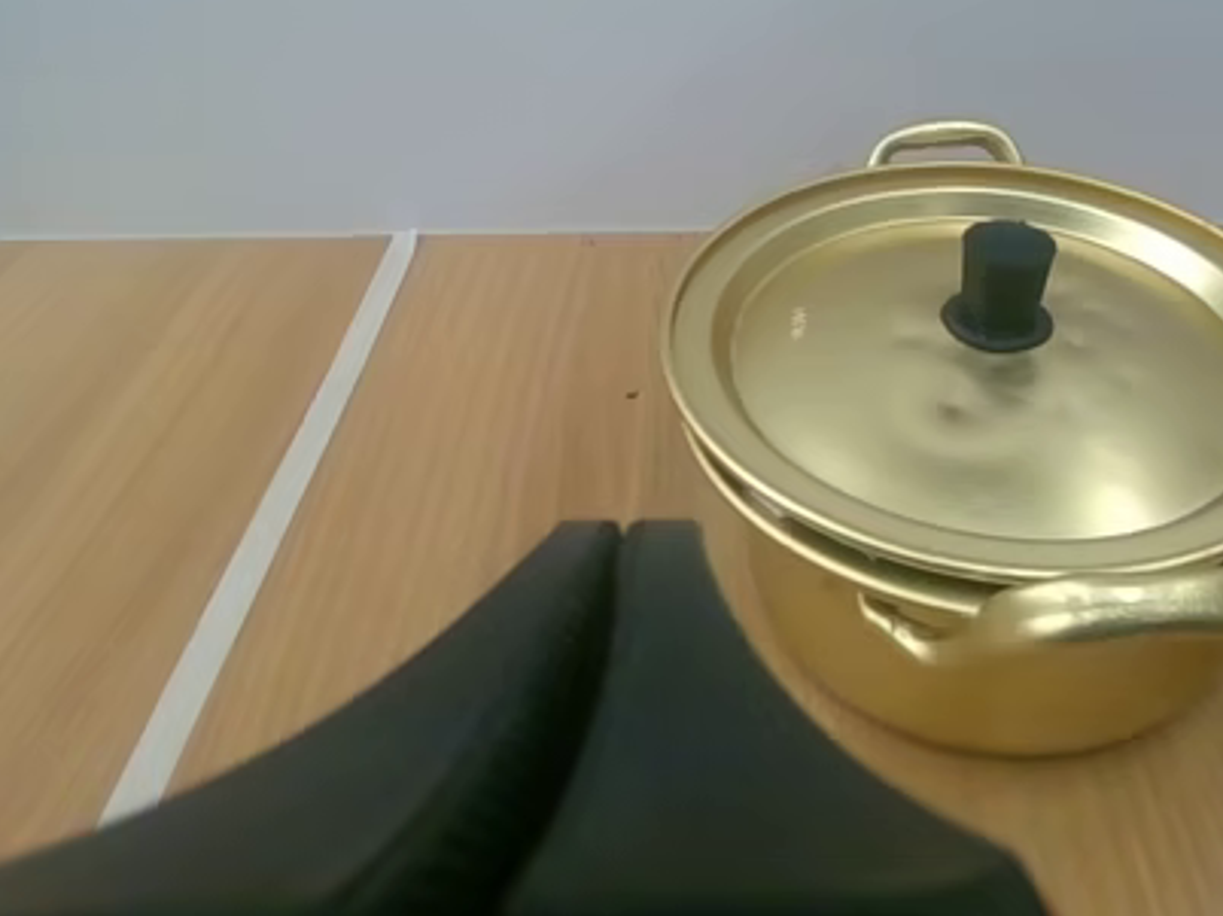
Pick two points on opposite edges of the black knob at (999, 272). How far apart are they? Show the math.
Actual size ≈ 3.2 cm
Endpoints: (994, 352), (1003, 221)
Apparent size = √((1003 - 994)² + (352 - 221)²) = 131 px
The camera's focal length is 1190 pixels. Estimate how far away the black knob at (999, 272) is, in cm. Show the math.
Distance = focal length · actual size / apparent size = 1190 · 3.2 / 131 = 29.1 cm
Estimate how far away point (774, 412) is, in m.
0.282
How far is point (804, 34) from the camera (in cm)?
46.6
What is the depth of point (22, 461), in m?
0.382
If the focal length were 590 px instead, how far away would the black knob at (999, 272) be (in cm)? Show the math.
Distance = focal length · actual size / apparent size = 590 · 3.2 / 131 = 14.4 cm
